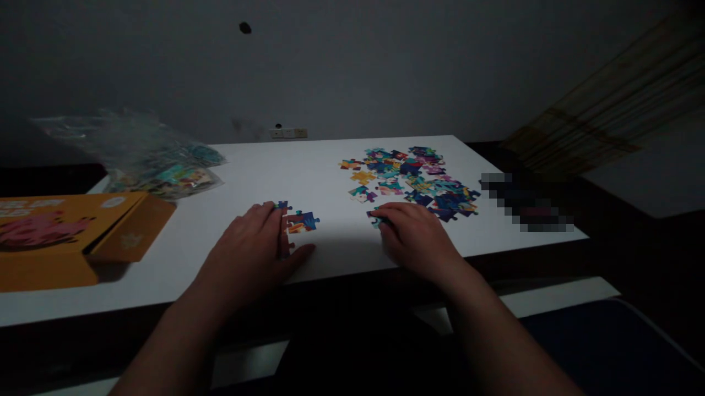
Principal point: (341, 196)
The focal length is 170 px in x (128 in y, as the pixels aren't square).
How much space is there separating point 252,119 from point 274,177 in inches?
42.68

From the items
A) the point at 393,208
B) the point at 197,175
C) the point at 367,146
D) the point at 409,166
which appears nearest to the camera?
the point at 393,208

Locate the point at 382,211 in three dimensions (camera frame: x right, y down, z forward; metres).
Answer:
(0.068, 0.034, 0.281)

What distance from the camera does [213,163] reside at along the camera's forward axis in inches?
15.12

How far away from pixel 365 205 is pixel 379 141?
30.0 centimetres

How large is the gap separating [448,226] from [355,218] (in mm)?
167

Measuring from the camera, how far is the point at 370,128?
125.3 cm

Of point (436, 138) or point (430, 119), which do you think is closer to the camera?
point (436, 138)

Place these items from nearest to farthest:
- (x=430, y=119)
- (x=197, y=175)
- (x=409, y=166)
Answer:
(x=197, y=175)
(x=409, y=166)
(x=430, y=119)

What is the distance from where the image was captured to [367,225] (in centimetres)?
29.9

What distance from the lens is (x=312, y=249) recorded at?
0.829ft

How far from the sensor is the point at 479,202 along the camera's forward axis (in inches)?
13.61

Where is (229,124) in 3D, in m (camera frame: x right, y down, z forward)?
(-0.751, -0.631, 1.137)

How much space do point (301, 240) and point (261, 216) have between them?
0.266 ft

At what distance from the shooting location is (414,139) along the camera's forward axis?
50.9 cm

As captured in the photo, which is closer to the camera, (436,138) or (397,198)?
(397,198)

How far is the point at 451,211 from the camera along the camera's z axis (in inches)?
12.78

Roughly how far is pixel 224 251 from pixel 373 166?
1.160ft

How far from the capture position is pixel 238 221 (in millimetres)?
270

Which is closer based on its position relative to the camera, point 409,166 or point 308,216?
point 308,216

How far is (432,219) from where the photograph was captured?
0.264 meters

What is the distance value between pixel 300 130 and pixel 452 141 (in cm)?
100.9

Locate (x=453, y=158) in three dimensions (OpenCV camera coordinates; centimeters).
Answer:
(29.5, -12.9, 44.7)
